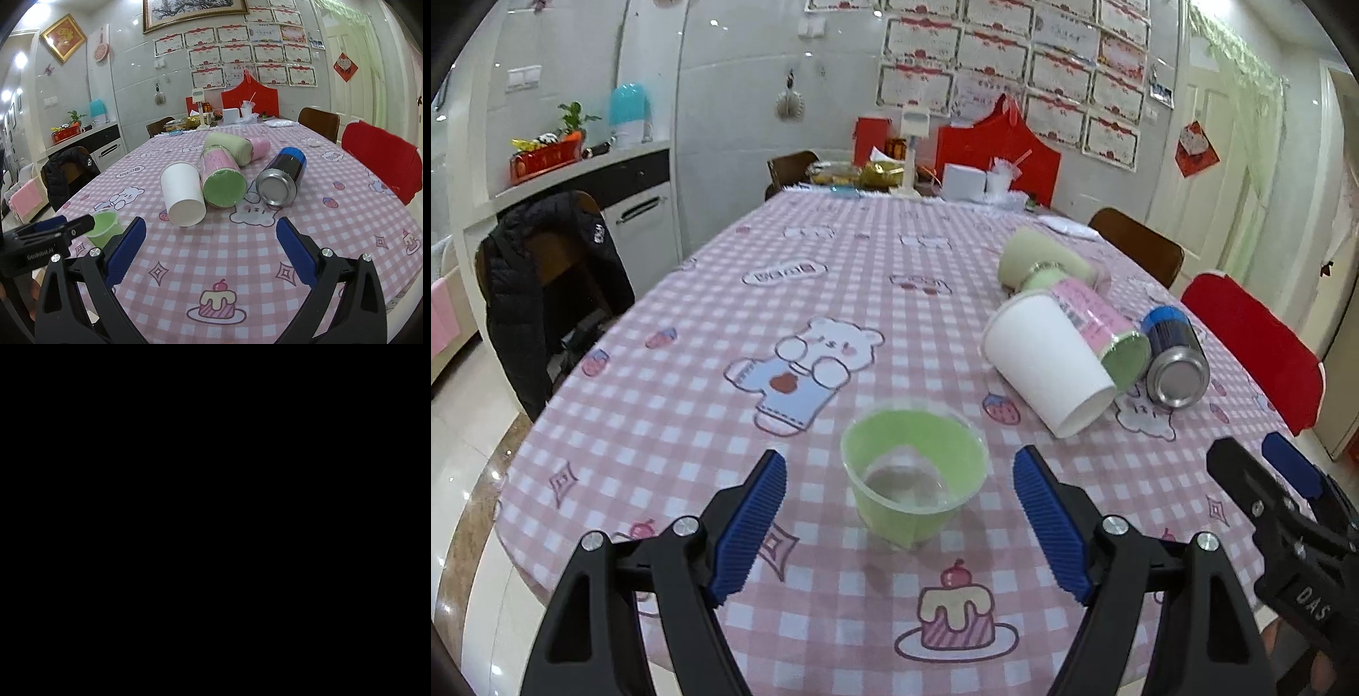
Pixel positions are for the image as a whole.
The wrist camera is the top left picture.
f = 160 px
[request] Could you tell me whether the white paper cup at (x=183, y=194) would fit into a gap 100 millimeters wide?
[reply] Yep
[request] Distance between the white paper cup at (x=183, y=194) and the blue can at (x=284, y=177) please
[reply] 135 millimeters
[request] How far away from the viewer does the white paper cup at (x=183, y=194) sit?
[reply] 207 millimeters
